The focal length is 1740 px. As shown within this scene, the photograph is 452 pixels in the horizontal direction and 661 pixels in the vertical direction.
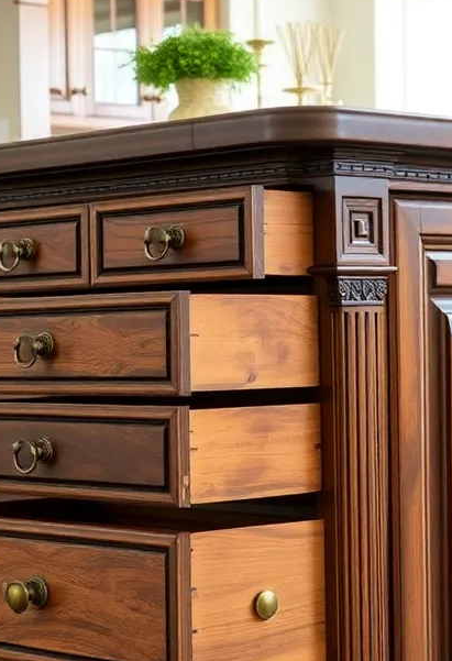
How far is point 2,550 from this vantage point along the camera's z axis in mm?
1908

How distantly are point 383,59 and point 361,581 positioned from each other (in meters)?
4.88

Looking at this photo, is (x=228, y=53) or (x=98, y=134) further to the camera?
(x=228, y=53)

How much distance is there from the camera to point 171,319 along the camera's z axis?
5.68ft

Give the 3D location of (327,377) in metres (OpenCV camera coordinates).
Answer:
(0.11, 0.05, 1.81)

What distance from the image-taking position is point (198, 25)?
6.28m

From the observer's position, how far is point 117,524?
2088 millimetres

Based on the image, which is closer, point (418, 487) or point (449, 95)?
point (418, 487)

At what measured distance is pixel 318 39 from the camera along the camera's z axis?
2949 mm

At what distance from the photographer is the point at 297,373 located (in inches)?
70.7

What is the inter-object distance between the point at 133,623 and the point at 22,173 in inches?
23.8

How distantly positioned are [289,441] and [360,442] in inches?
3.1

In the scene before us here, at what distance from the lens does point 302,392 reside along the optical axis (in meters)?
1.90

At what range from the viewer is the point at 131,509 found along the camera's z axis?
6.88ft

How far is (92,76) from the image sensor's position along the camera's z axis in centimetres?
589

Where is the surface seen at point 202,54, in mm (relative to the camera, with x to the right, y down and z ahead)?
(-35, -415, 2635)

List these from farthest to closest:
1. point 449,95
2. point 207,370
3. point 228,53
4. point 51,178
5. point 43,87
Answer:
point 449,95
point 43,87
point 228,53
point 51,178
point 207,370

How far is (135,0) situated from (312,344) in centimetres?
442

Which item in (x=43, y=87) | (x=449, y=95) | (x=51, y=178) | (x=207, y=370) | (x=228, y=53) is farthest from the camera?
(x=449, y=95)

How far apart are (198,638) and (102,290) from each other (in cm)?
45

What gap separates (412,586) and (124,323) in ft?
1.39

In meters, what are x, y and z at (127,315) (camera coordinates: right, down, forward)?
(-0.10, -0.02, 1.79)

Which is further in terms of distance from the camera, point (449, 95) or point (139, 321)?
point (449, 95)
